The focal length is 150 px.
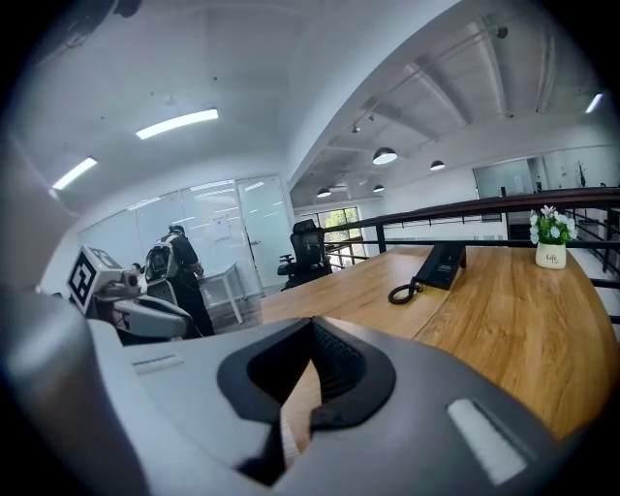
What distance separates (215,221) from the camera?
2696 mm

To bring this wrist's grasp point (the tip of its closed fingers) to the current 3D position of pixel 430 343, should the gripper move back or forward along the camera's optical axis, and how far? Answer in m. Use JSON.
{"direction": "forward", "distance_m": 0.106}

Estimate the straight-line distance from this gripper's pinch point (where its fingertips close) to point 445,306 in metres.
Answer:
0.405

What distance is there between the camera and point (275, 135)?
2.841 m

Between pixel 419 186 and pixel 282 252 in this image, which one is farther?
pixel 419 186

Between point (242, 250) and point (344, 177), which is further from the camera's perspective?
point (344, 177)

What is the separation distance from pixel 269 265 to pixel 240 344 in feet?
10.697

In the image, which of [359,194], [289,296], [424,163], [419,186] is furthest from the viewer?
[359,194]

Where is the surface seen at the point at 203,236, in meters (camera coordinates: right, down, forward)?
(-2.239, -0.176, 2.614)

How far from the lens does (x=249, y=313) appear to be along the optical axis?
219.5 centimetres

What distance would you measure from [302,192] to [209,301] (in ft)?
14.736

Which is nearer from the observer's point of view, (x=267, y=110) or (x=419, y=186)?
(x=267, y=110)

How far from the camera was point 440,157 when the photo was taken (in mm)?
3381

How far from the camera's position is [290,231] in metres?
3.268

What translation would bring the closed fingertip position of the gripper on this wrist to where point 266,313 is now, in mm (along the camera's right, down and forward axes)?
(-166, 200, 401)

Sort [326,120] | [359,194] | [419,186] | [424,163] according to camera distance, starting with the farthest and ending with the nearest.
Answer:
[359,194], [419,186], [424,163], [326,120]

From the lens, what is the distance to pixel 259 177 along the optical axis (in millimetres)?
2961

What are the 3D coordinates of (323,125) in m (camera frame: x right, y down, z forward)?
(0.121, -1.507, 1.551)

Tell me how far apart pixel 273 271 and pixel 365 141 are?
172.17 inches

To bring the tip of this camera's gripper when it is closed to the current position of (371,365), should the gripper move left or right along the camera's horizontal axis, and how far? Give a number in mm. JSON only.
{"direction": "right", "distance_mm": 32}

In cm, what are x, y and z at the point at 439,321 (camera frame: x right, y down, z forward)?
(28.8, 17.4, 25.5)

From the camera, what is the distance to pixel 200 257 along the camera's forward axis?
8.493 feet

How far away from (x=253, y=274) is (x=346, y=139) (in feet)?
13.703

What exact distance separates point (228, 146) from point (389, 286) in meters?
3.671

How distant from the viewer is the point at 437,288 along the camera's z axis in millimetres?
374

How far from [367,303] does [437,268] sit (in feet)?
0.867

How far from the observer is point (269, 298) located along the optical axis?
2.085ft
